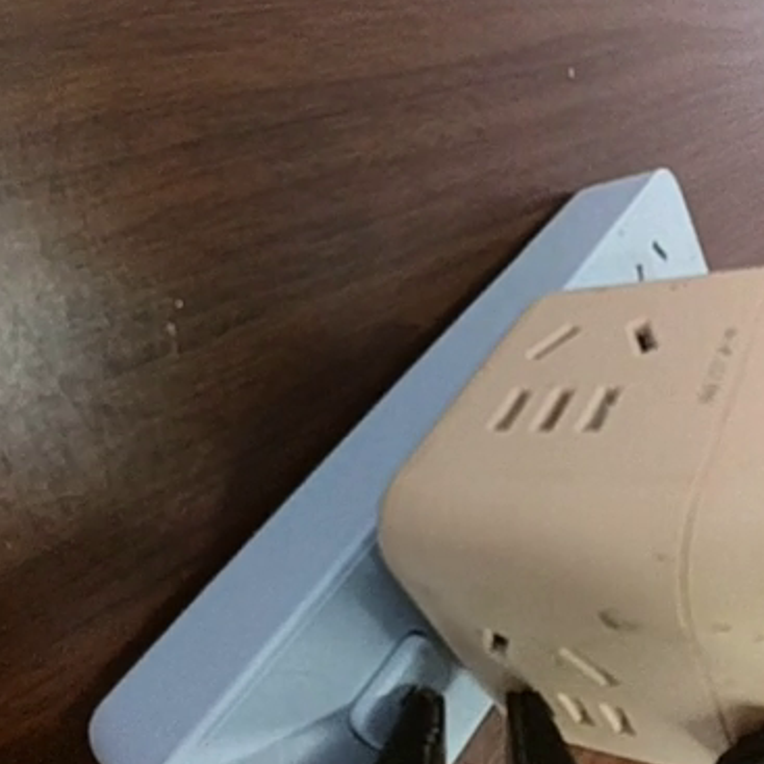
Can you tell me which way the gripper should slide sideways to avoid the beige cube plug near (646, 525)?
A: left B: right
A
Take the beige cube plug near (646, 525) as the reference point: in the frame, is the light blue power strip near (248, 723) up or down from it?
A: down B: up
A
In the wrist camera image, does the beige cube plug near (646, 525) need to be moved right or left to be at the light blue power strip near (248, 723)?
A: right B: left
B
